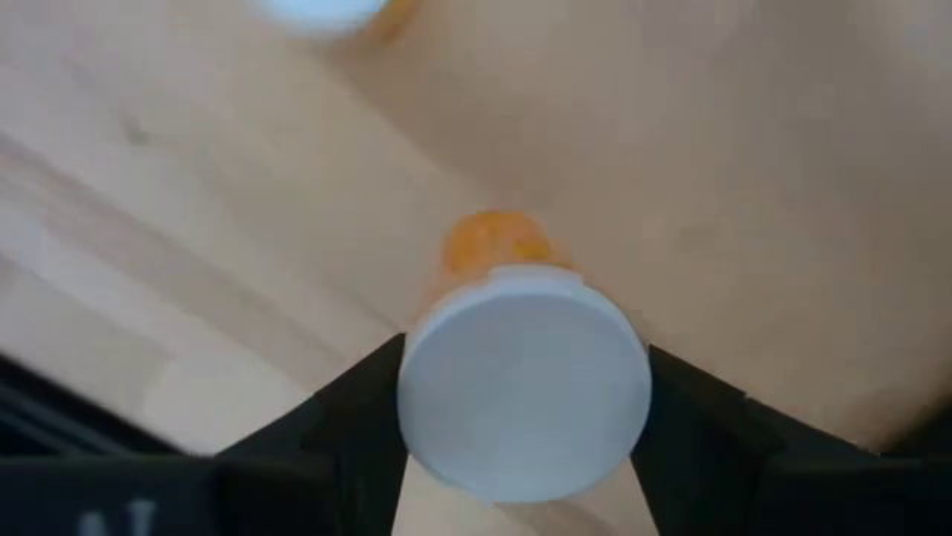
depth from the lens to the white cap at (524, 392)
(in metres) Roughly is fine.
0.08 m
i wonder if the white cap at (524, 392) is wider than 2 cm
Yes
